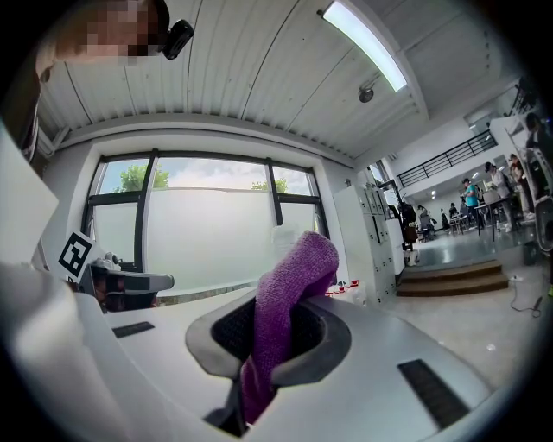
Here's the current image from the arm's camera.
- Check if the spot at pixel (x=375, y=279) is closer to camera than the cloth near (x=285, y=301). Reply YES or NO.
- NO
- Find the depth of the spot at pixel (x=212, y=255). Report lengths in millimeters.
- around 1420 millimeters
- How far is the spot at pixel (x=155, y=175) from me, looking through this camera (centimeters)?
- around 128.1 centimeters
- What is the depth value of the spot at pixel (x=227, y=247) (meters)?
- around 1.520 meters
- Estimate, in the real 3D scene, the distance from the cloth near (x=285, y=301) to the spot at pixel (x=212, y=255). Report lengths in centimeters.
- around 156.6 centimeters
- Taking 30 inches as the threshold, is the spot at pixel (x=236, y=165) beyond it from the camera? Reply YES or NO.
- YES
